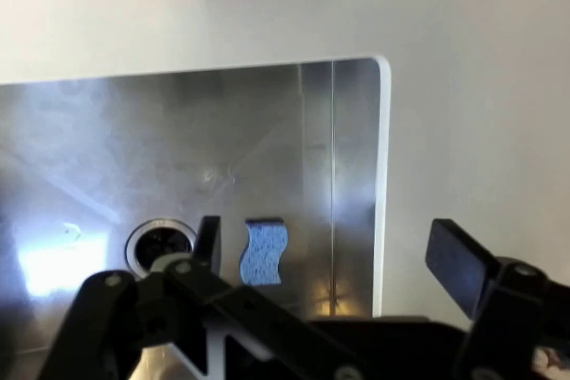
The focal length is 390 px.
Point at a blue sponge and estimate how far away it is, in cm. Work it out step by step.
Location: (268, 235)
Endpoints: (245, 249), (281, 254)
Size in the image = √((281 − 245)² + (254 − 249)²) = 36 px
Actual size ≈ 5.9 cm
Distance = focal length × actual size / size in the image = 390 × 5.9 / 36 = 63.9 cm
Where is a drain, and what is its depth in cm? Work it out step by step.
Location: (162, 236)
Endpoints: (126, 259), (188, 226)
Size in the image = √((188 − 126)² + (259 − 226)²) = 70 px
Actual size ≈ 11.0 cm
Distance = focal length × actual size / size in the image = 390 × 11.0 / 70 = 61.3 cm
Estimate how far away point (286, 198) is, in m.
0.62
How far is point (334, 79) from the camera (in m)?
0.57
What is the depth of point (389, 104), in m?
0.43
